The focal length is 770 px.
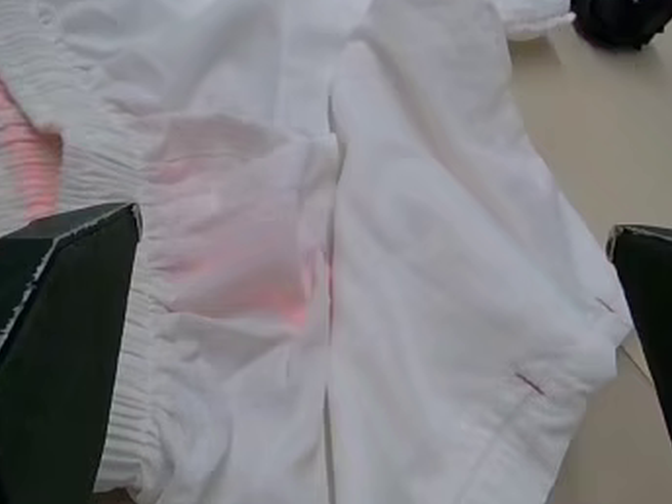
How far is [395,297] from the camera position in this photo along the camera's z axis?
258 mm

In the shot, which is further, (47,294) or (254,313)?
(254,313)

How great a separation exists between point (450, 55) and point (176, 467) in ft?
0.739

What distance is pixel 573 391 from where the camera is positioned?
0.259 m

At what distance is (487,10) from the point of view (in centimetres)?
35.7

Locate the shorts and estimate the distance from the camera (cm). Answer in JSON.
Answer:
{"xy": [299, 112], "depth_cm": 29.1}

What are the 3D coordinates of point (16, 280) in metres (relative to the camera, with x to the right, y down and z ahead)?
(-0.029, 0.002, 0.069)

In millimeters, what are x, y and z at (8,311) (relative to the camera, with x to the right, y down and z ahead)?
(-28, 5, 66)

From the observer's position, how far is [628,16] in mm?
481

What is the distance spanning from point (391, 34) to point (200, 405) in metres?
0.197

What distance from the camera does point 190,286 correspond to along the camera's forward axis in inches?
8.84

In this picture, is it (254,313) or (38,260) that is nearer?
(38,260)

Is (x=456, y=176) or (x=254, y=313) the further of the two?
(x=456, y=176)

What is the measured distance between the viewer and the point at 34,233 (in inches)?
3.19

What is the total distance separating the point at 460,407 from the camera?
0.240 meters

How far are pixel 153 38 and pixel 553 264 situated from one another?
0.172m

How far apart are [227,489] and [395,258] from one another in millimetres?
105

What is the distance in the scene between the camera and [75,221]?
0.089 m
